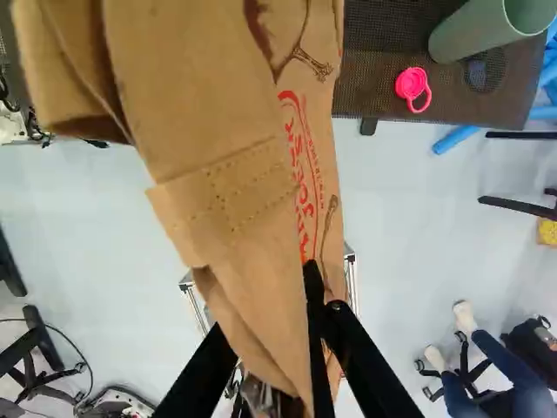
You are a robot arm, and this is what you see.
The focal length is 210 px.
Prompt: In terms of distance to the camera, which is greater: pixel (326, 252) or pixel (117, 333)?
Response: Pixel (117, 333).

Prompt: What's the distance to pixel (440, 117) from the camera position? No need to be exact. Spell it out.
Response: Forty-four centimetres.

Prompt: how far away is pixel (160, 303) from the camera in this shot
No need to be exact. Spell it out.
Response: One hundred thirty-three centimetres.

Prompt: the depth at pixel (434, 266)? No need to be exact. Spell it out.
Response: One hundred thirty-four centimetres.

